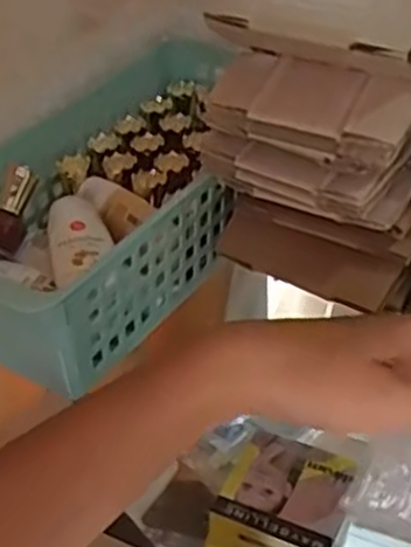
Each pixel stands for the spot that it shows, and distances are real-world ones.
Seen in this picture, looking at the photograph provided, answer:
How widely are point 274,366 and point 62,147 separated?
0.28m

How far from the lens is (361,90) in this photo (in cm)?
41.4

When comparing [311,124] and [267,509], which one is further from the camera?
[267,509]

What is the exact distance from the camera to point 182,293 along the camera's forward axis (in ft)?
1.60

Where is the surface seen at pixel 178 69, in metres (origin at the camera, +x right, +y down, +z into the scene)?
(-0.023, -0.156, 0.634)

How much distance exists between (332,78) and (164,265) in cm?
13.4

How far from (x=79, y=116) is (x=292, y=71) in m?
0.17

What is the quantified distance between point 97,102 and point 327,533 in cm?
33.1

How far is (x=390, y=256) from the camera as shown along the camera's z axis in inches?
17.23

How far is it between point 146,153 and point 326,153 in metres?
0.15

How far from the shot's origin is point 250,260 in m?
0.46

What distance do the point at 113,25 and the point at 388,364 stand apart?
0.36 metres

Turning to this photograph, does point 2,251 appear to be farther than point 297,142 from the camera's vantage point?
Yes

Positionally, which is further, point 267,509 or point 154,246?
point 267,509

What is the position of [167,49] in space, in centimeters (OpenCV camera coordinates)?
(-3.0, -16.9, 62.6)

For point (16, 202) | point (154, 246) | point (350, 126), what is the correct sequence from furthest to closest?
point (16, 202) → point (154, 246) → point (350, 126)

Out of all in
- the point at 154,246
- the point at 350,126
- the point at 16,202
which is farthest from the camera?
the point at 16,202

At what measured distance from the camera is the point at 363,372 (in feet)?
1.02

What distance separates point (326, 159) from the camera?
0.42 meters

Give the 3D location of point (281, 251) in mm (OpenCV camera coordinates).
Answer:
(42, -11, 454)

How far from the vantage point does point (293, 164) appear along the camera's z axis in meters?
0.43

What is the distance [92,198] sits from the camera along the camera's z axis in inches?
20.23

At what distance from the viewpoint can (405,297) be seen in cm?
45.6
